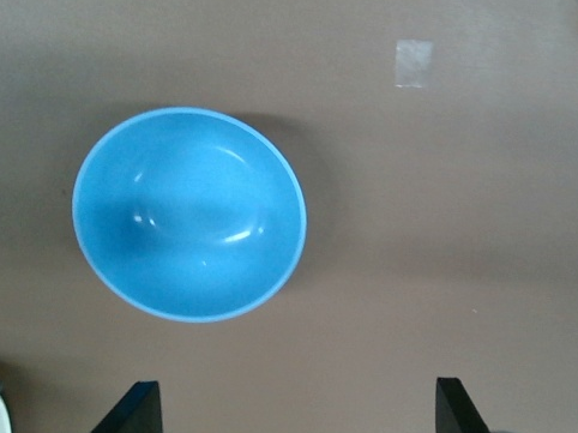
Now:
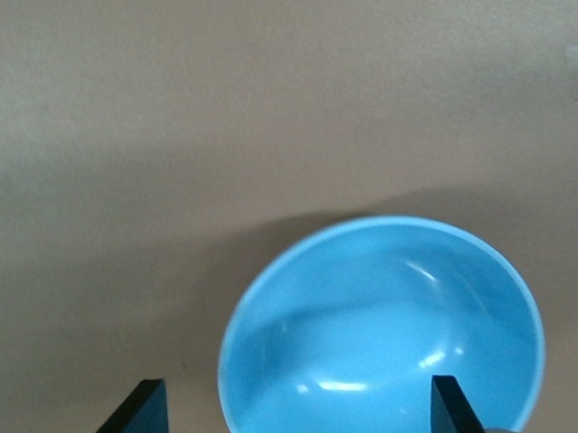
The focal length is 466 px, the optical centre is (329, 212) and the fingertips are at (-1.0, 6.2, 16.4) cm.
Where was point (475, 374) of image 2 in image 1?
[264, 251]
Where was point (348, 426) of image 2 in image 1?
[163, 258]
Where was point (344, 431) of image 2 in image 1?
[160, 260]
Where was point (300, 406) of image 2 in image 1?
[132, 230]
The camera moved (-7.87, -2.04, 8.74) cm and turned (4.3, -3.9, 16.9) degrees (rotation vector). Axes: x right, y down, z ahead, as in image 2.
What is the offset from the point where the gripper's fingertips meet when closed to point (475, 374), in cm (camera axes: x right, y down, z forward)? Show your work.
Same point in image 1: (264, 251)
Lens distortion: small
Corrected for the turn = (264, 251) rotated by (-4.3, 3.9, -16.9) degrees = (314, 298)
Disparity in x = 314 - 475 = -161 px
Pixels from centre = 314 - 329 = -15 px
Depth = (focal length * move right - pixels from centre * move ahead) / disparity = (466 * (-7.87) - (-15) * 8.74) / (-161) = (-3667.42 - (-131.1)) / (-161) = -3536.32 / (-161) = 22.0 cm
Right of the camera = (x - centre x) * depth / focal length = (475 - 329) * 22.0 / 466 = 6.9 cm
Down from the camera = (y - centre y) * depth / focal length = (374 - 212) * 22.0 / 466 = 7.6 cm
Offset = (right, down, depth) - fingertips = (6.9, 7.6, 22.0) - (-1.0, 6.2, 16.4) = (7.9, 1.4, 5.6) cm
Would closing now pinch that exact spot? no
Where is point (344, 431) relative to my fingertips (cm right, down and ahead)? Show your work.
Same point in image 1: (160, 260)
Lens distortion: small
Corrected for the turn = (160, 260) rotated by (-4.3, 3.9, -16.9) degrees = (219, 336)
Disparity in x = 219 - 344 = -125 px
Pixels from centre = 219 - 329 = -110 px
Depth = (focal length * move right - pixels from centre * move ahead) / disparity = (466 * (-7.87) - (-110) * 8.74) / (-125) = (-3667.42 - (-961.4)) / (-125) = -2706.02 / (-125) = 21.6 cm
Right of the camera = (x - centre x) * depth / focal length = (344 - 329) * 21.6 / 466 = 0.7 cm
Down from the camera = (y - centre y) * depth / focal length = (431 - 212) * 21.6 / 466 = 10.2 cm
Offset = (right, down, depth) - fingertips = (0.7, 10.2, 21.6) - (-1.0, 6.2, 16.4) = (1.7, 4.0, 5.2) cm
Would closing now pinch that exact spot? no
